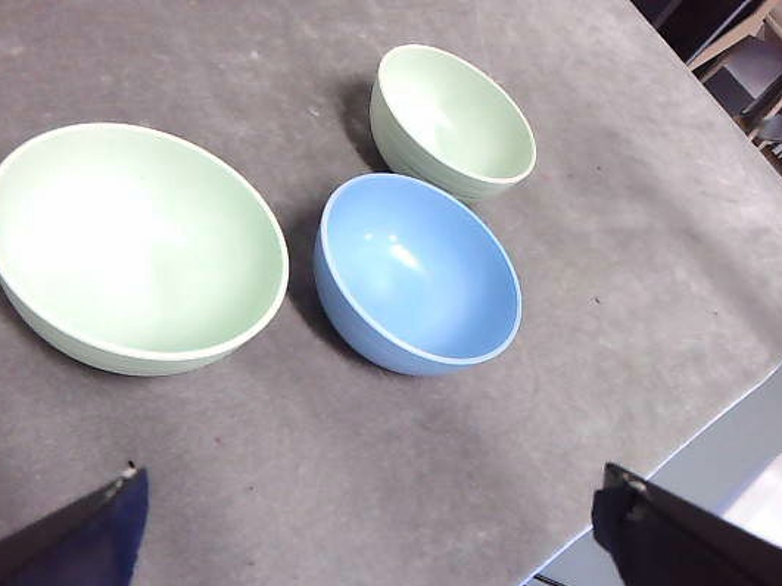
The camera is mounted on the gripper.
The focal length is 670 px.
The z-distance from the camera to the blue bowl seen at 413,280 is 0.451 m.
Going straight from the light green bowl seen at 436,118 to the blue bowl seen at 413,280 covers 0.190 m.
